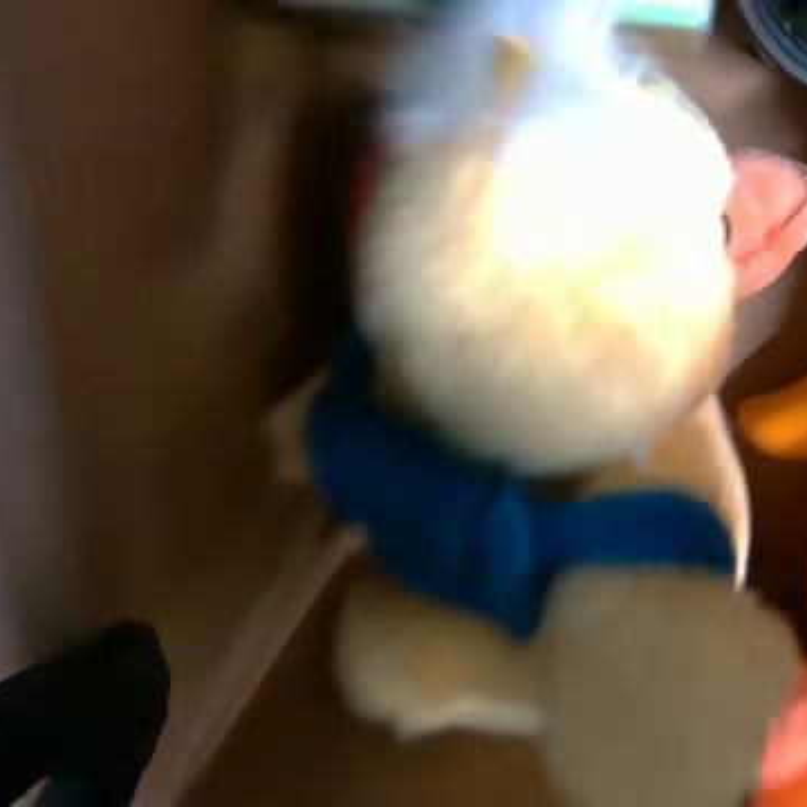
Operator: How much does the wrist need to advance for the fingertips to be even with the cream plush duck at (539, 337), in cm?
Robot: 1.7 cm
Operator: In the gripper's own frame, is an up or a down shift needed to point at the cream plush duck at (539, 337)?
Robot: up
